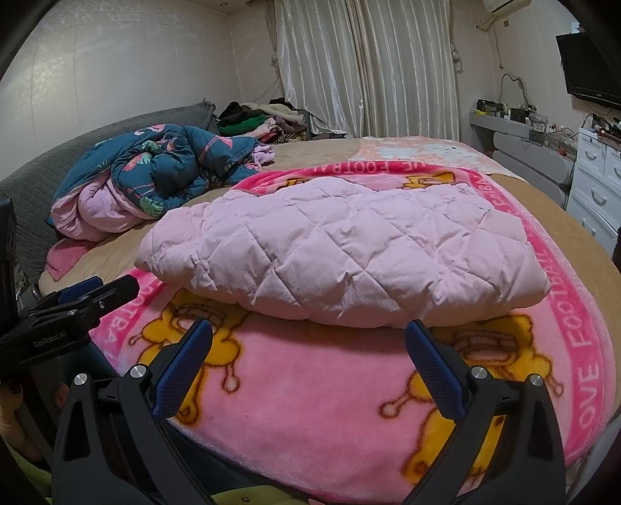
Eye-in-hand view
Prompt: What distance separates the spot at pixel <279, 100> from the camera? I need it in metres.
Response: About 2.471 metres from the camera.

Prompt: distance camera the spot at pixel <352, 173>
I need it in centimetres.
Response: That's 79.0 centimetres.

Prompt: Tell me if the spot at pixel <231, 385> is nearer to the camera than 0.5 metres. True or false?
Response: True

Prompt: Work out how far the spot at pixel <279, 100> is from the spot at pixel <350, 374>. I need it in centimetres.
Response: Just about 304.8 centimetres.

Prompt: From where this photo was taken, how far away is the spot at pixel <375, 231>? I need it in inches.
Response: Around 10.3 inches.

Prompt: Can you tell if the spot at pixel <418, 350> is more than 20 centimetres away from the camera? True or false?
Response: False

